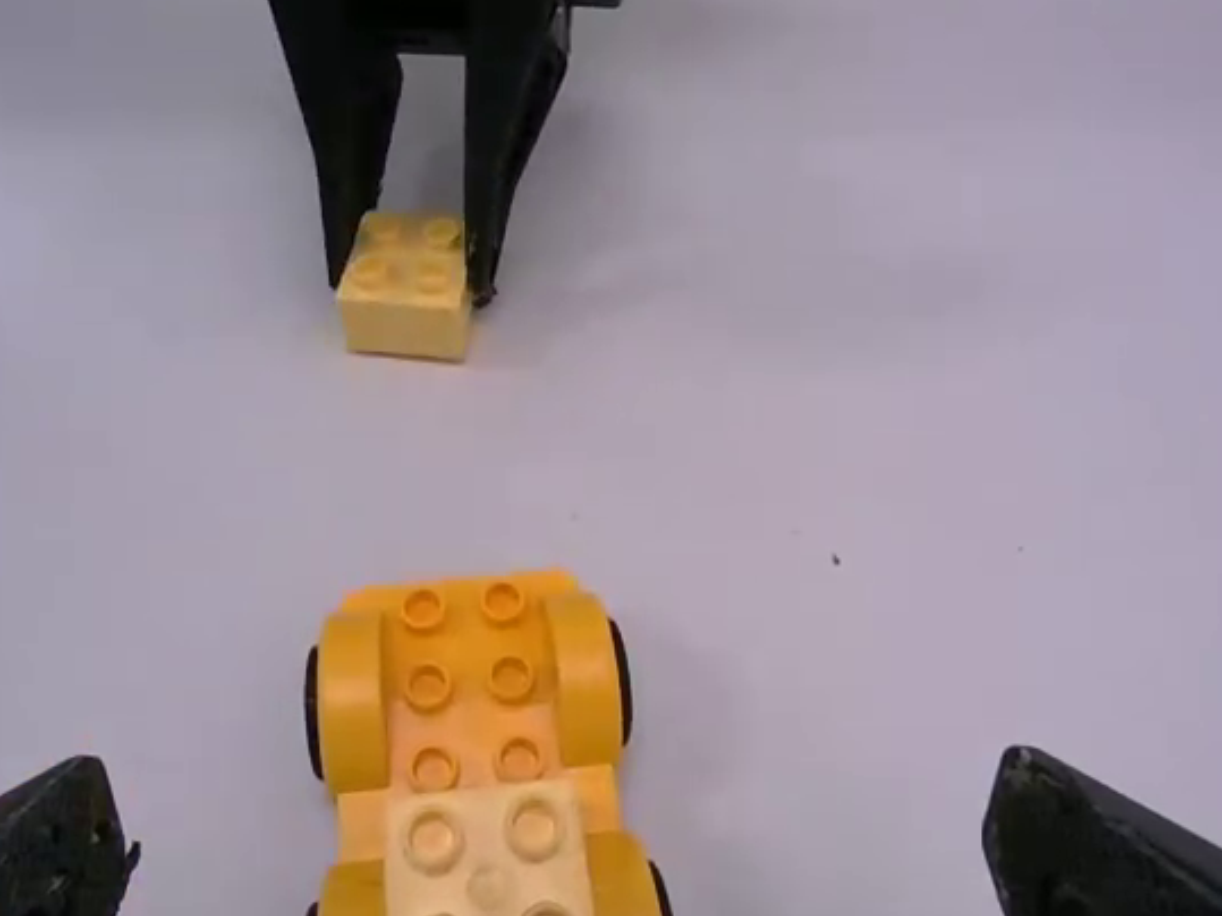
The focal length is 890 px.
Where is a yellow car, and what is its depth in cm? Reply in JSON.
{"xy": [468, 704], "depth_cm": 16.9}
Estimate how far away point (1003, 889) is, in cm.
9.2
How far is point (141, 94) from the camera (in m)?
0.301
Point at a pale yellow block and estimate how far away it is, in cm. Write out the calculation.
Pixel: (402, 295)
Edge pixels: (401, 355), (408, 217)
Size in pixels = sqrt((408 - 401)**2 + (355 - 217)**2) = 138 px
Physical size ~ 3.7 cm
Depth = focal length * physical size / size in pixels = 890 * 3.7 / 138 = 23.9 cm
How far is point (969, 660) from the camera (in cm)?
20.3
